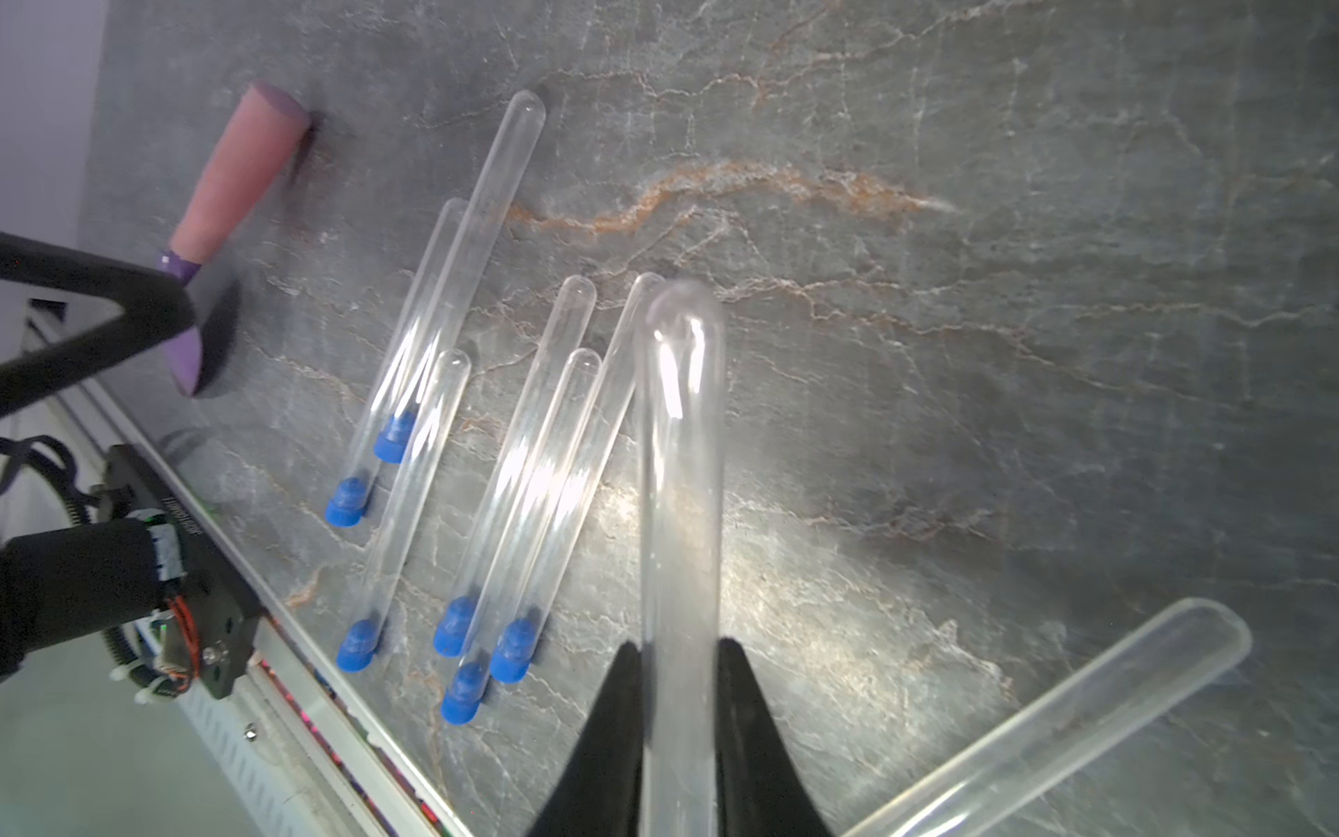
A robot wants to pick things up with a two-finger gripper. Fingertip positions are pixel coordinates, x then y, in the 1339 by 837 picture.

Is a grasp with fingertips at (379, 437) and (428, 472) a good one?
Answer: Yes

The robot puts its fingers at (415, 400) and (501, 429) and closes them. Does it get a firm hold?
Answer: No

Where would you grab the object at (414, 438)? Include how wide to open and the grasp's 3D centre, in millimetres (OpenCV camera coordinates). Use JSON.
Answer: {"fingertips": [[371, 423], [447, 455]], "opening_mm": 53, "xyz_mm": [-126, 14, 222]}

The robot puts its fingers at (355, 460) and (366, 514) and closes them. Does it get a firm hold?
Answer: No

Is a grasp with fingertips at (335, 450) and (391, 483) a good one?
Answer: No

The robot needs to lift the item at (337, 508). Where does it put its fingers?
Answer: [[346, 552], [367, 443]]

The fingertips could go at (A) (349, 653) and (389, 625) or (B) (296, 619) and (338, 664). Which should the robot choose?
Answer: A

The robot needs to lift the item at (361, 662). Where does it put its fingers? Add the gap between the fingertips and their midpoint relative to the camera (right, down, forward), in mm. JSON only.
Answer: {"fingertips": [[349, 619], [390, 662]], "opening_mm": 34, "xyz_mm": [-153, 110, 236]}

